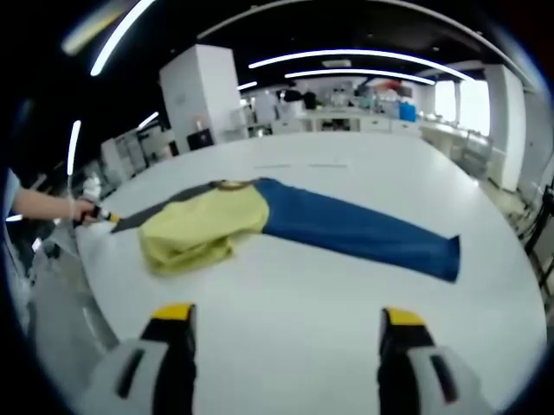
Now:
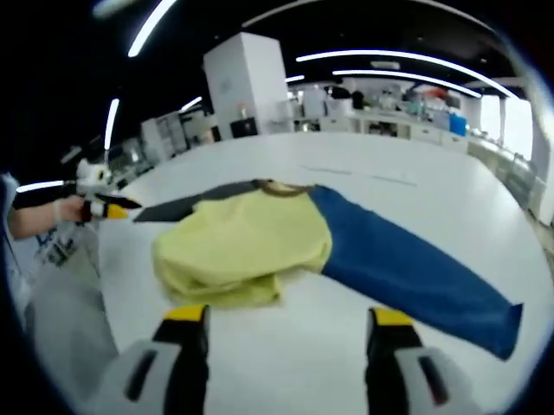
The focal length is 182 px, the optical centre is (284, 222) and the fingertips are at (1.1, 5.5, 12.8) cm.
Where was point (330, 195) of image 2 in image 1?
[270, 183]
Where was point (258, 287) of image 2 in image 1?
[217, 248]
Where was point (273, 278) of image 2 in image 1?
[226, 239]
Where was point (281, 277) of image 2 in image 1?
[233, 239]
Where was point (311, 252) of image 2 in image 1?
[252, 220]
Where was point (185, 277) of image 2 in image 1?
[166, 249]
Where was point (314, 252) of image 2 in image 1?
[255, 220]
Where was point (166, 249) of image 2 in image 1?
[148, 232]
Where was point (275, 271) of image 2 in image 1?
[228, 234]
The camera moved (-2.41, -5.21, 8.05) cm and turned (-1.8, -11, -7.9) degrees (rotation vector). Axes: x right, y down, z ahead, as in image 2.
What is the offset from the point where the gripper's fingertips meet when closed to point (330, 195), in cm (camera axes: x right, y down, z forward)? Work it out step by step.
Same point in image 1: (270, 183)
Lens distortion: too large to triangulate
Estimated depth ≈ 33.1 cm
Right of the camera ≈ 8.6 cm
Down from the camera ≈ -5.0 cm
From the fingertips = (right, down, depth) - fingertips = (8.6, -5.0, 33.1) - (1.1, 5.5, 12.8) = (7.5, -10.5, 20.3) cm
If I closed now, would that point be between the fingertips? no
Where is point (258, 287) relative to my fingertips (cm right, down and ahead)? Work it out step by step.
Same point in image 1: (217, 248)
Lens distortion: small
Without the rotation = (217, 248) rotated by (1.8, 11, 7.9) degrees = (252, 234)
Parallax in y = 234 - 287 = -53 px
Pixels from centre = 234 - 222 = 12 px
Depth = (focal length * move down - pixels from centre * move ahead) / parallax = (182 * (-5.21) - 12 * 8.05) / (-53) = (-948.22 - 96.6) / (-53) = -1044.82 / (-53) = 19.7 cm
Right of the camera ≈ -3.0 cm
Down from the camera ≈ 7.4 cm
From the fingertips = (right, down, depth) - fingertips = (-3.0, 7.4, 19.7) - (1.1, 5.5, 12.8) = (-4.1, 1.9, 6.9) cm
If I closed now, would that point be between the fingertips? no
